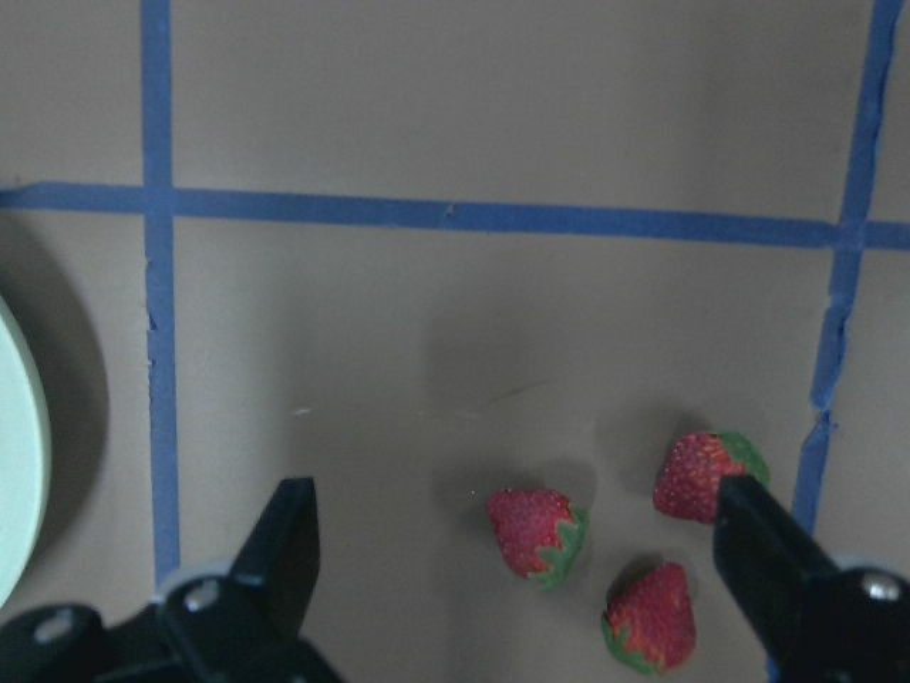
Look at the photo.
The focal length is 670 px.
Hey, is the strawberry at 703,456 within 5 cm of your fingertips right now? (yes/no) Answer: no
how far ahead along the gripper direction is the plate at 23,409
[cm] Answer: about 6.2 cm
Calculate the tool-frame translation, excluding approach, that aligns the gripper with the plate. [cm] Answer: left by 16.2 cm, up by 0.2 cm
